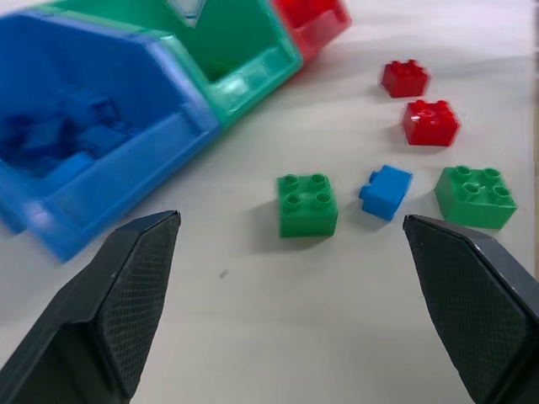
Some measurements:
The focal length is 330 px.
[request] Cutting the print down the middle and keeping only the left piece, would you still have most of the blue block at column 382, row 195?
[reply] No.
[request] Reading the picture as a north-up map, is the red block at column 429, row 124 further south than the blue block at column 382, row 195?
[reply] No.
